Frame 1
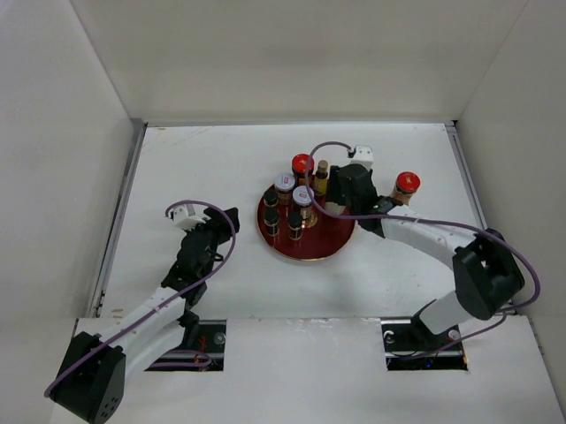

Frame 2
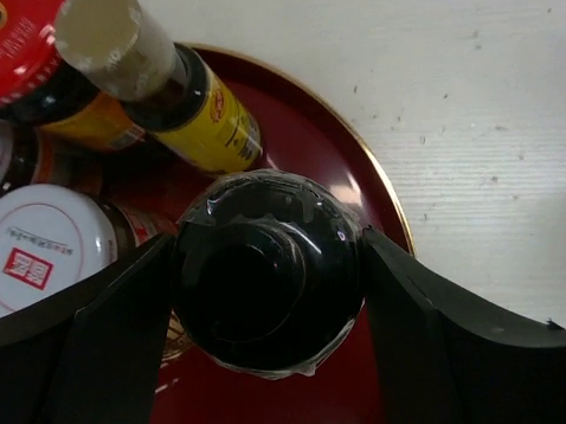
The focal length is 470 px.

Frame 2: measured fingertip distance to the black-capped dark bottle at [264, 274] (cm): 4.0
